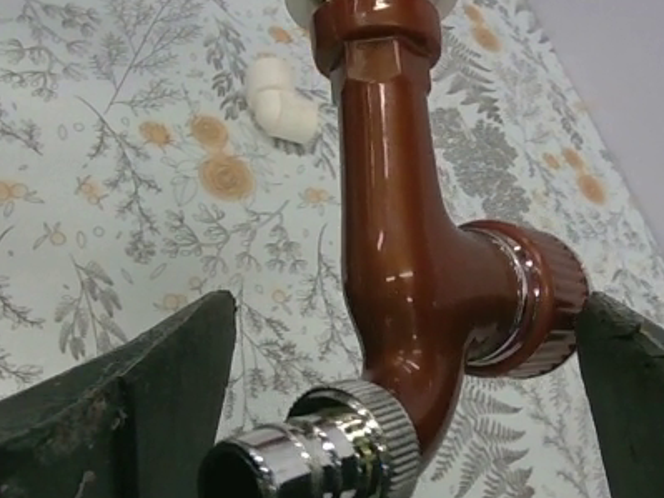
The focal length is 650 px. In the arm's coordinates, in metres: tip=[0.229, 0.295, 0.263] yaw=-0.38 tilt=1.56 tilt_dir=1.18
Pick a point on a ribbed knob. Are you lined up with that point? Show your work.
Ribbed knob: pixel (551, 278)
Where the gripper would land, going straight down: (403, 309)
Gap right in the picture ≈ 0.024 m
Gap up in the picture ≈ 0.002 m
Picture right, in the arm's axes = (cos(yaw), sin(yaw)) = (cos(-0.38), sin(-0.38)) = (0.929, -0.371)
Picture up, in the arm's axes = (-sin(yaw), cos(yaw)) = (0.371, 0.929)
Move = gap right × picture right + gap up × picture up = 0.024 × (0.929, -0.371) + 0.002 × (0.371, 0.929) = (0.023, -0.007) m
Goal = tip + move = (0.229, 0.295) + (0.023, -0.007) = (0.252, 0.288) m
Length of the move = √(0.023² + (-0.007)²) = 0.024 m
Lined up (within 0.02 m)? 0.024 ≥ 0.02, so no
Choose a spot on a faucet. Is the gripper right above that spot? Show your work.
Faucet: pixel (451, 303)
Where the gripper would land, going straight down: (403, 309)
Gap right in the picture ≈ -0.006 m, ignoring height (the point only appears right of the landing spot because of the viewpoint)
Gap up in the picture ≈ -0.015 m
Picture right, in the arm's axes = (cos(yaw), sin(yaw)) = (cos(-0.38), sin(-0.38)) = (0.929, -0.371)
Picture up, in the arm's axes = (-sin(yaw), cos(yaw)) = (0.371, 0.929)
Move = gap right × picture right + gap up × picture up = -0.006 × (0.929, -0.371) + (-0.015) × (0.371, 0.929) = (-0.011, -0.012) m
Goal = tip + move = (0.229, 0.295) + (-0.011, -0.012) = (0.218, 0.283) m
Length of the move = √((-0.011)² + (-0.012)²) = 0.016 m
Lined up (within 0.02 m)? 0.016 < 0.02, so yes
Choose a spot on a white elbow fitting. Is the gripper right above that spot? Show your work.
White elbow fitting: pixel (285, 114)
Where the gripper would land, going straight down: (403, 309)
Gap right in the picture ≈ 0.027 m, ignoring height (the point only appears left of the landing spot because of the viewpoint)
Gap up in the picture ≈ 0.289 m
Picture right, in the arm's axes = (cos(yaw), sin(yaw)) = (cos(-0.38), sin(-0.38)) = (0.929, -0.371)
Picture up, in the arm's axes = (-sin(yaw), cos(yaw)) = (0.371, 0.929)
Move = gap right × picture right + gap up × picture up = 0.027 × (0.929, -0.371) + 0.289 × (0.371, 0.929) = (0.132, 0.258) m
Goal = tip + move = (0.229, 0.295) + (0.132, 0.258) = (0.361, 0.553) m
Length of the move = √(0.132² + 0.258²) = 0.290 m
Lined up (within 0.02 m)? 0.290 ≥ 0.02, so no
